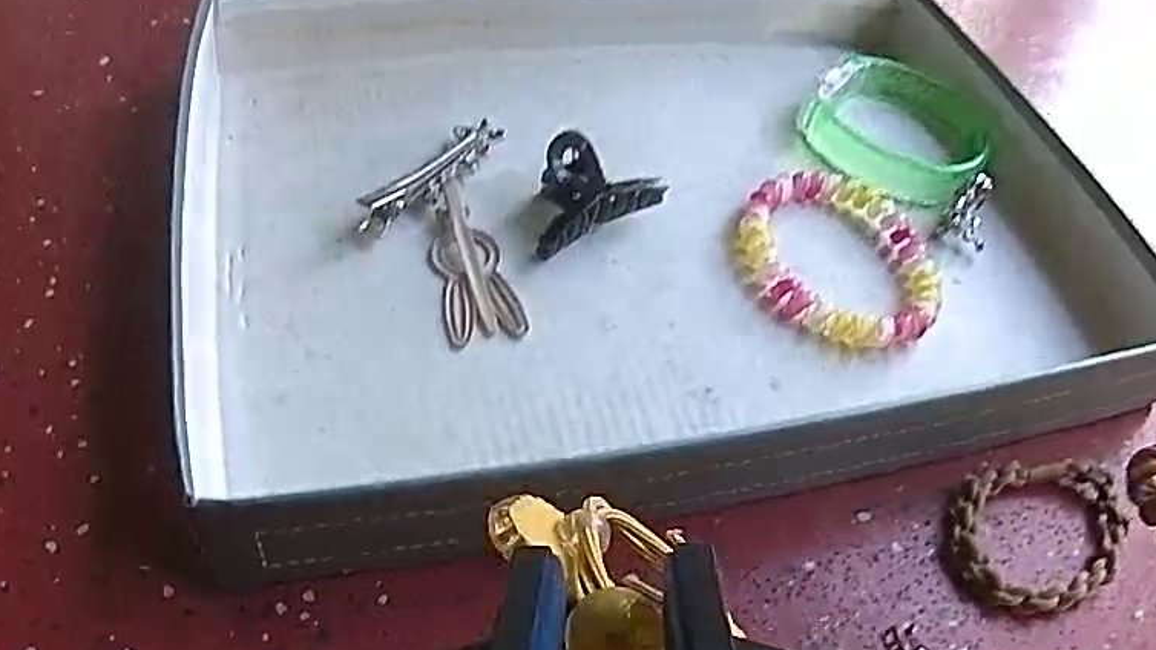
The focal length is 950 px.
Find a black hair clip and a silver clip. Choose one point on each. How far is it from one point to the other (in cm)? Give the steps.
Black hair clip: at (575, 184), depth ≈ 27.2 cm
Silver clip: at (472, 141), depth ≈ 29.4 cm
Gap across the image ≈ 3.8 cm
Depth gap = 29.4 − 27.2 = 2.2 cm
Straight-line distance = √(gap across the image² + depth gap²) = √(3.8² + 2.2²) = 4.4 cm
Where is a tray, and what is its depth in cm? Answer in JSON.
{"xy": [338, 440], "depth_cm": 22.3}
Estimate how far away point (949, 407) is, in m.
0.224
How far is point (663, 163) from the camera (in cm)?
31.1
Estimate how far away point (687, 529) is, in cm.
22.4
